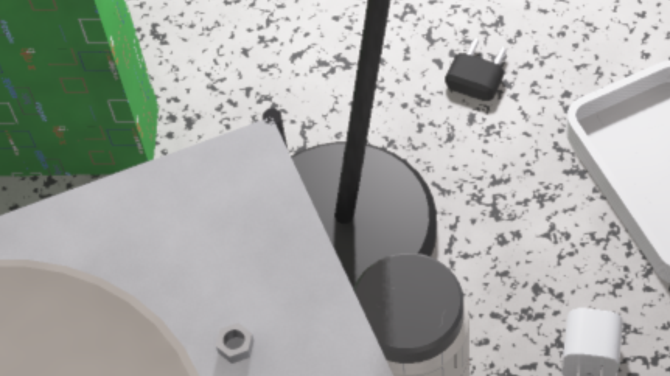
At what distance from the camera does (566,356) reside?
2.761ft

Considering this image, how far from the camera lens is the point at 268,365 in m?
0.593

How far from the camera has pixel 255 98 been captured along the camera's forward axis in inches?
39.01

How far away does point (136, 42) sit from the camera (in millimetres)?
924

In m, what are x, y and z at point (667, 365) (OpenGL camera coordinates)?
(0.192, -0.103, -0.868)

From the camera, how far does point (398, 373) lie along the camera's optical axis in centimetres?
74.5

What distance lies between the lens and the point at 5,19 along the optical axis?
83.7cm

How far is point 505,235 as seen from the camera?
0.923 meters

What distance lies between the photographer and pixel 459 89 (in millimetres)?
974

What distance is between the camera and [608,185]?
918 mm
